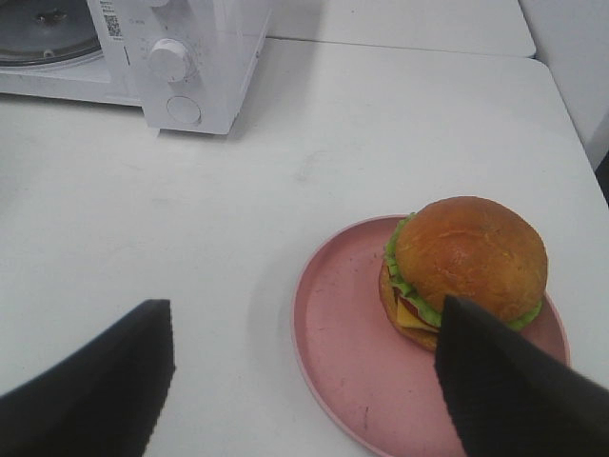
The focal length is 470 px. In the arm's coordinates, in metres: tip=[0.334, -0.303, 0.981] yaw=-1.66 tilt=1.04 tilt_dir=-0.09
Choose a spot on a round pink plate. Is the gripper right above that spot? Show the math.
Round pink plate: pixel (343, 325)
Going straight down, the gripper lands: below the image
Offset right in the image ≈ 0.042 m
Offset up in the image ≈ 0.117 m
Image right, in the arm's axes = (cos(yaw), sin(yaw)) = (cos(-1.66), sin(-1.66)) = (-0.089, -0.996)
Image up, in the arm's axes = (-sin(yaw), cos(yaw)) = (0.996, -0.089)
Move = offset right × image right + offset up × image up = 0.042 × (-0.089, -0.996) + 0.117 × (0.996, -0.089) = (0.113, -0.052) m
Goal = tip + move = (0.334, -0.303) + (0.113, -0.052) = (0.447, -0.355) m
Length of the move = √(0.113² + (-0.052)²) = 0.124 m
Lined up (within 0.02 m)? 0.124 ≥ 0.02, so no
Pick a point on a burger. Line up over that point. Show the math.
Burger: pixel (466, 262)
Going straight down, the gripper lands: below the image
Offset right in the image ≈ 0.114 m
Offset up in the image ≈ 0.118 m
Image right, in the arm's axes = (cos(yaw), sin(yaw)) = (cos(-1.66), sin(-1.66)) = (-0.089, -0.996)
Image up, in the arm's axes = (-sin(yaw), cos(yaw)) = (0.996, -0.089)
Move = offset right × image right + offset up × image up = 0.114 × (-0.089, -0.996) + 0.118 × (0.996, -0.089) = (0.107, -0.124) m
Goal = tip + move = (0.334, -0.303) + (0.107, -0.124) = (0.441, -0.427) m
Length of the move = √(0.107² + (-0.124)²) = 0.164 m
Lined up before the move (within 0.02 m)? 0.164 ≥ 0.02, so no
